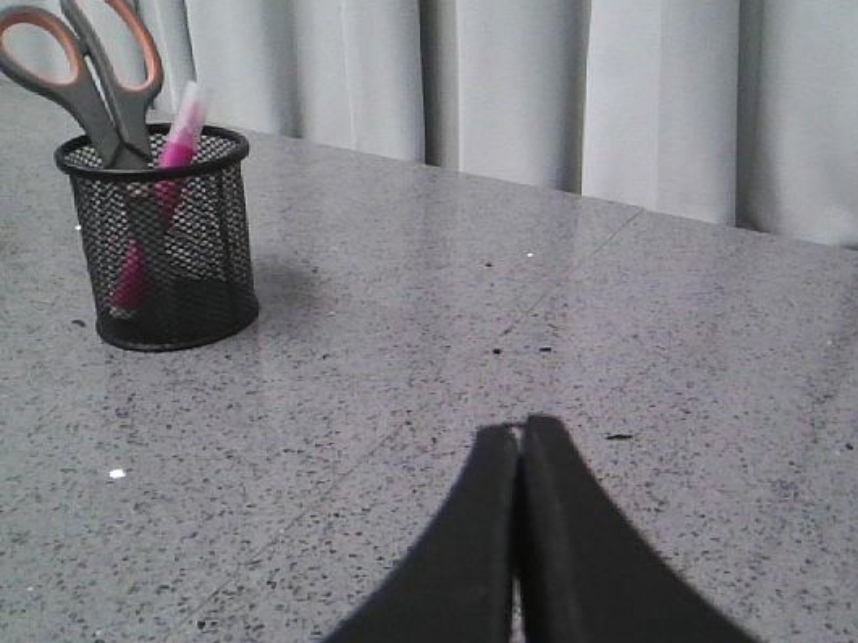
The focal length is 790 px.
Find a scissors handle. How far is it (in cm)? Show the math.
Pixel: (126, 100)
Edge pixels: (98, 73), (155, 47)
Size in the image = sqrt((155 - 98)^2 + (73 - 47)^2) = 63 px
True size: about 3.3 cm
Distance = focal length * true size / size in the image = 790 * 3.3 / 63 = 41.4 cm
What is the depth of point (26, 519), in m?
0.292
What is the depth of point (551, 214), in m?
0.622
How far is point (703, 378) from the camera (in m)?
0.404
